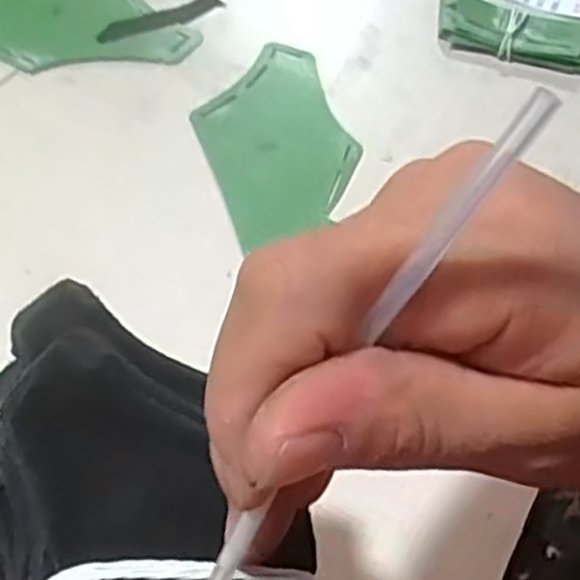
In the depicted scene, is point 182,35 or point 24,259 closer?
point 24,259

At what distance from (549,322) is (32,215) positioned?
0.267m

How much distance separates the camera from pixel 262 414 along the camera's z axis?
0.135 meters

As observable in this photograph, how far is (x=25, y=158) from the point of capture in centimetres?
37.6

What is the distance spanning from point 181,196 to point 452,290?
9.56 inches

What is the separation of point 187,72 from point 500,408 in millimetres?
305

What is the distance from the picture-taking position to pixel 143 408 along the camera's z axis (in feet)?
0.662

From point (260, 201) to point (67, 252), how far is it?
0.275ft

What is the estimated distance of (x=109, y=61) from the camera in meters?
0.412

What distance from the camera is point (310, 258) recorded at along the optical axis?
138 mm

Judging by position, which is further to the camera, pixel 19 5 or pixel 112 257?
pixel 19 5

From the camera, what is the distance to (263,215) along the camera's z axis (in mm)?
362

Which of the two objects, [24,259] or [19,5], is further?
[19,5]

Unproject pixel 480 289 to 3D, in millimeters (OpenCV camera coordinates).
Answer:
(32, 0, 142)

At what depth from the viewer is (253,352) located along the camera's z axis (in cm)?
13.9

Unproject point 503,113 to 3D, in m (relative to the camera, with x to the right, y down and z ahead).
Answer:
(0.100, -0.083, 0.403)

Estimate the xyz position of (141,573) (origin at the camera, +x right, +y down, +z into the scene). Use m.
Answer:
(-0.032, 0.062, 0.182)

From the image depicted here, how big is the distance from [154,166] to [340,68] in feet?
0.348

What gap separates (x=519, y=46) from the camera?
416mm

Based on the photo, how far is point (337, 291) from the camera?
0.450 ft

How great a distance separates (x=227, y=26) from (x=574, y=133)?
177 millimetres
